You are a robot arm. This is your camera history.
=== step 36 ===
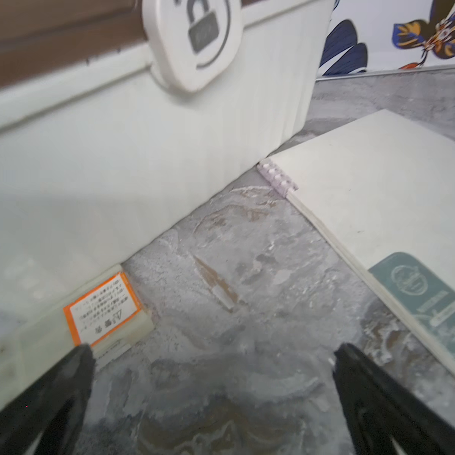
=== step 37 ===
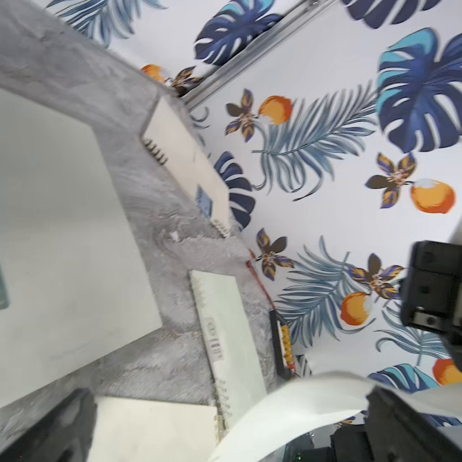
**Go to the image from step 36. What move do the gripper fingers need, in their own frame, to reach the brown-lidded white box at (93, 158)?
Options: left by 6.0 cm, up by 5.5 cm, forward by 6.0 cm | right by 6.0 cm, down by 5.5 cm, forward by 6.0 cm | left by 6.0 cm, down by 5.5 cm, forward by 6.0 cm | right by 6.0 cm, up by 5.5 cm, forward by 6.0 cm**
left by 6.0 cm, up by 5.5 cm, forward by 6.0 cm

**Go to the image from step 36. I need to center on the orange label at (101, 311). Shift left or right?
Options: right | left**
left

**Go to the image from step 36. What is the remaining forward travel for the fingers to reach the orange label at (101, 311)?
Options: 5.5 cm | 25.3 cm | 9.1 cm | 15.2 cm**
5.5 cm

